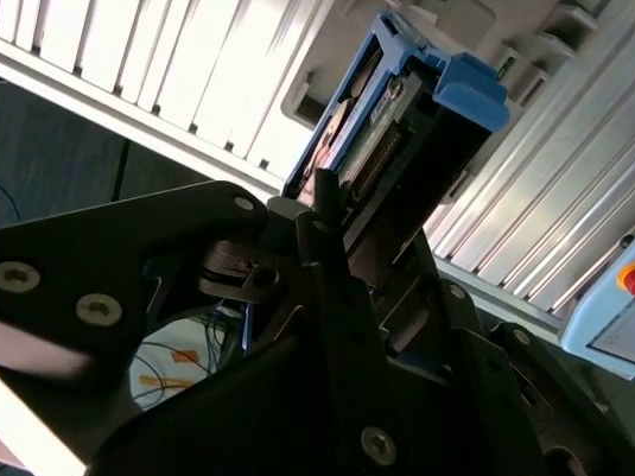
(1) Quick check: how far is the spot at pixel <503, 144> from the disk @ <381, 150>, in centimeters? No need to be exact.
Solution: Roughly 39 centimeters.
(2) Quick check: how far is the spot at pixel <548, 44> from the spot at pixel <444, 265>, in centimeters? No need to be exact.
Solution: Roughly 25 centimeters.
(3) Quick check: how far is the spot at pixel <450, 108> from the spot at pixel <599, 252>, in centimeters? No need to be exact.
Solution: Roughly 52 centimeters.
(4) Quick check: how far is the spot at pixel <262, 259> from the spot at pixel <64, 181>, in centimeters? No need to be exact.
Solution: Roughly 153 centimeters.
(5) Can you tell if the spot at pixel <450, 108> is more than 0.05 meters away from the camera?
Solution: Yes.
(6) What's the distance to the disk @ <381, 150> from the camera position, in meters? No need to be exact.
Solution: Roughly 0.13 meters.
